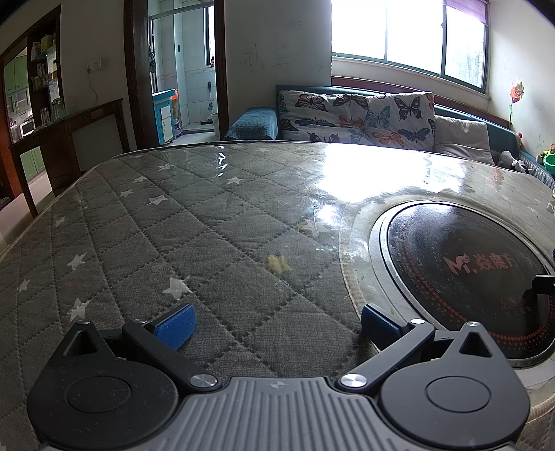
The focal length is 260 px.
Input: How far into the scene is the spot at pixel 331,235, counting from the camera? (in centimeters) Round it. Format: JSON
Output: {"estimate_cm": 23}
Input: Of the two, the spot at pixel 335,151 and the spot at pixel 259,116, which one is farther back? Format: JSON
Output: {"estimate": "spot at pixel 259,116"}
Input: i need the depth for the spot at pixel 129,112
(in centimeters) Round it. Format: JSON
Output: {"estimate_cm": 172}
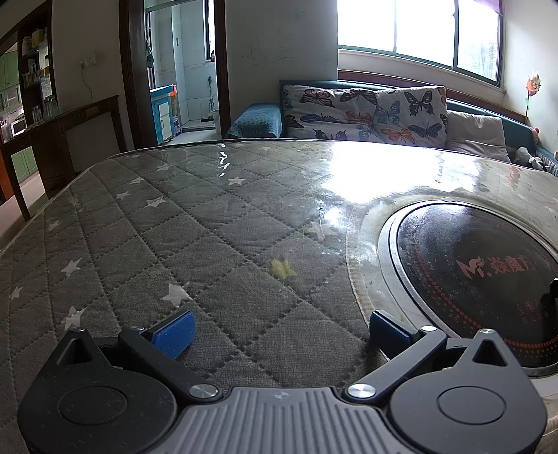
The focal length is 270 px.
Input: How far into the scene is the spot at pixel 359,76, counting from the camera? (in centimeters) Round it. Format: JSON
Output: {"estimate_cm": 184}
Input: i need the depth for the spot at pixel 147,88
(in centimeters) Round it. Format: JSON
Output: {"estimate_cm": 193}
